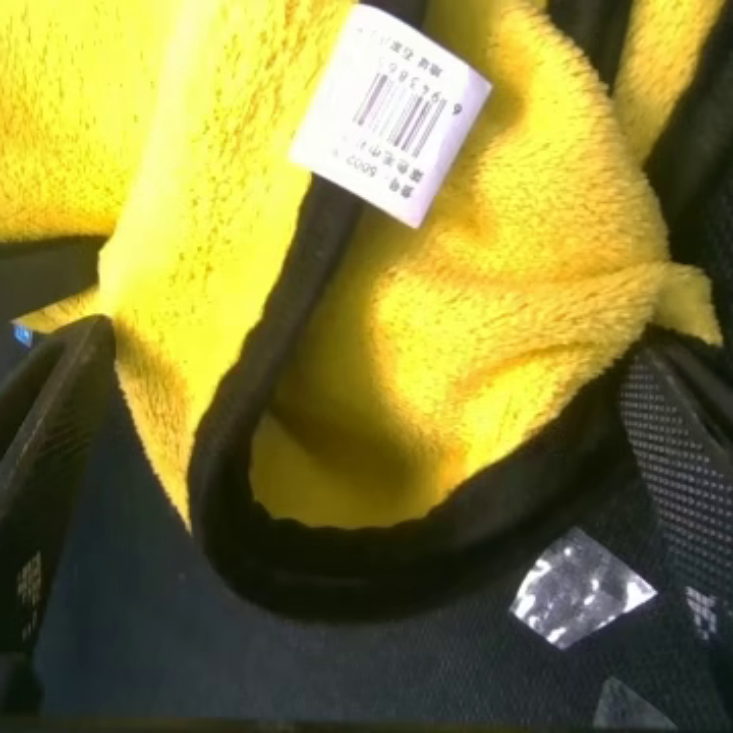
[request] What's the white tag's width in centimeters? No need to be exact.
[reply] A grasp on the white tag requires a jaw opening of about 2 cm.
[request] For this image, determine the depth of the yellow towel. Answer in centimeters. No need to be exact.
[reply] The yellow towel appears at a camera distance of 13 cm.
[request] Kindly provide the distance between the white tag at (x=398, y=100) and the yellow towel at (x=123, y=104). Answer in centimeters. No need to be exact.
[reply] Measured in 3D, the distance from the white tag at (x=398, y=100) to the yellow towel at (x=123, y=104) is 6 cm.
